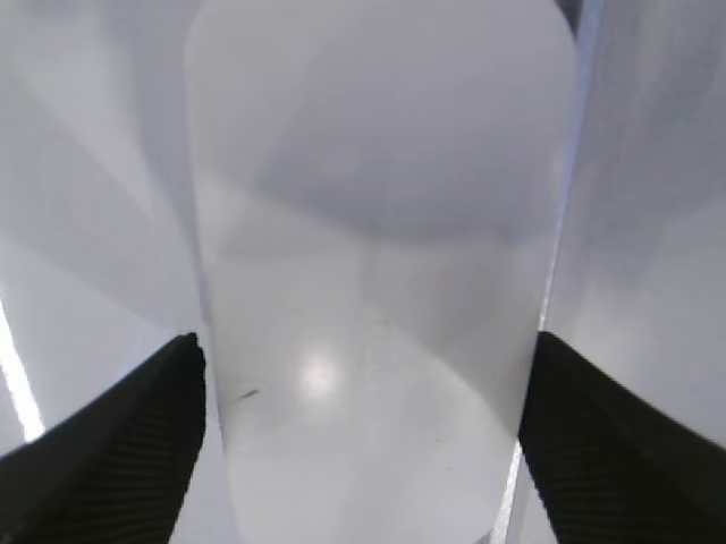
[request] Find the depth of the eraser at pixel (x=374, y=285). In centimetres, please. No need to be exact. Just the number.
[reply] 10
[request] Can you measure point (x=76, y=484) to the eraser at pixel (x=374, y=285)? In centimetres, please. No need to be exact. Just the number.
[reply] 6
[request] How far is point (x=582, y=96) away from point (x=307, y=438)? In centimetres, please. No need to be exact. Just the number.
[reply] 10
[request] camera-to-point (x=377, y=460) minus camera-to-point (x=322, y=214)? In centimetres, please. No need to be exact. Just the number.
[reply] 2
[request] Tell me the distance between the camera and point (x=76, y=484). In centimetres, please. No need to be exact. Just the number.
[reply] 7
[request] Distance of point (x=582, y=96) from camera < 8 cm?
[reply] no
[request] Report the depth value at point (x=300, y=343). In centimetres, please. No need to be exact. Just the number.
[reply] 11
